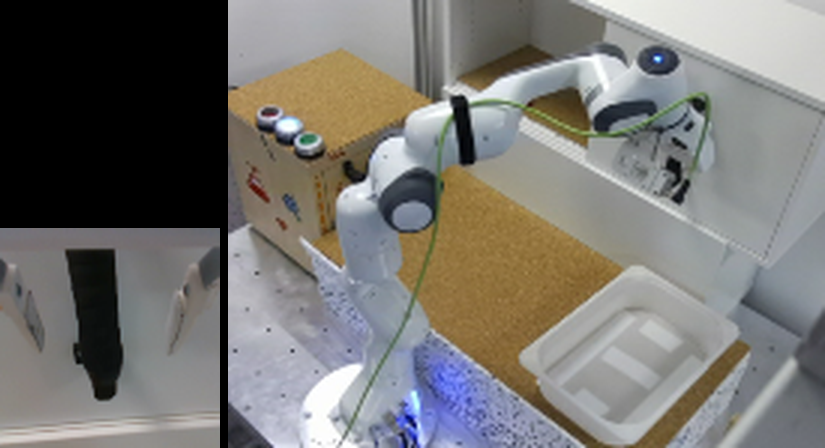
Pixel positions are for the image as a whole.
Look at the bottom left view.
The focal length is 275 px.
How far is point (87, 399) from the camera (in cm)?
32.6
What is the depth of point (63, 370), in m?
0.305
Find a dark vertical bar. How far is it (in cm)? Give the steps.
Location: (98, 326)
Edges: (80, 325), (117, 322)
Size in the image = sqrt((117 - 80)^2 + (325 - 322)^2) = 37 px
Actual size: about 2.5 cm
Depth = focal length * actual size / size in the image = 275 * 2.5 / 37 = 18.6 cm
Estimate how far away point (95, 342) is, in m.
0.192
